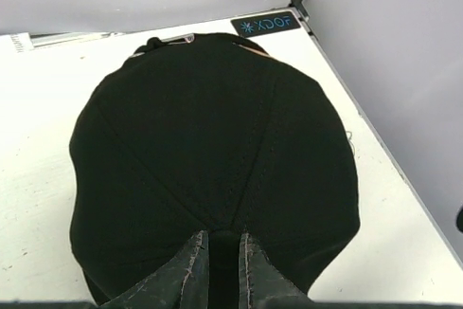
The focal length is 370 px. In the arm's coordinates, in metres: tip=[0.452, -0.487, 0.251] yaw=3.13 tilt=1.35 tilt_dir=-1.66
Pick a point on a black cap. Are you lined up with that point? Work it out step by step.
Black cap: pixel (207, 136)
Where the gripper would land, going straight down: (226, 242)
Error right in the image ≈ -0.012 m
Error up in the image ≈ 0.045 m
Image right, in the arm's axes = (cos(yaw), sin(yaw)) = (cos(3.13), sin(3.13)) = (-1.000, 0.012)
Image up, in the arm's axes = (-sin(yaw), cos(yaw)) = (-0.012, -1.000)
Move = error right × image right + error up × image up = -0.012 × (-1.000, 0.012) + 0.045 × (-0.012, -1.000) = (0.011, -0.045) m
Goal = tip + move = (0.452, -0.487) + (0.011, -0.045) = (0.463, -0.532) m
Length of the move = √(0.011² + (-0.045)²) = 0.046 m
Lined up (within 0.02 m)? 0.046 ≥ 0.02, so no
